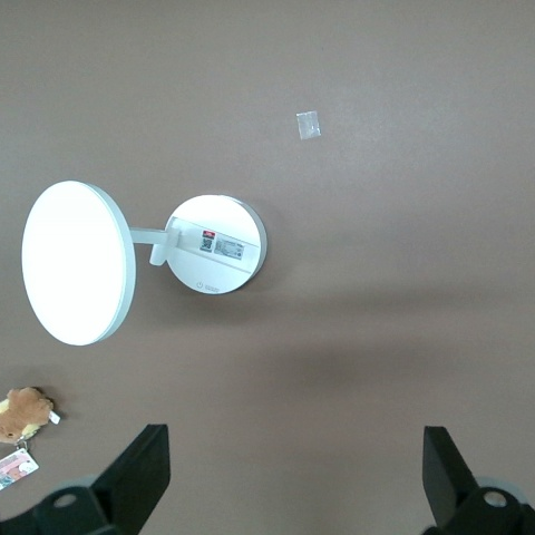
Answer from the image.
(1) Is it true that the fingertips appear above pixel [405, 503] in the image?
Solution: yes
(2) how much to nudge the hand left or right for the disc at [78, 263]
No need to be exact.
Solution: 0.16 metres to the left
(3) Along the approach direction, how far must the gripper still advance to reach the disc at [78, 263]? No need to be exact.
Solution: 0.14 metres
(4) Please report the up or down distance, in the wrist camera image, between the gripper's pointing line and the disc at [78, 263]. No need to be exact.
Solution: 0.06 metres up
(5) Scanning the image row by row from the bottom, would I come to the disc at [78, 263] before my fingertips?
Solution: no
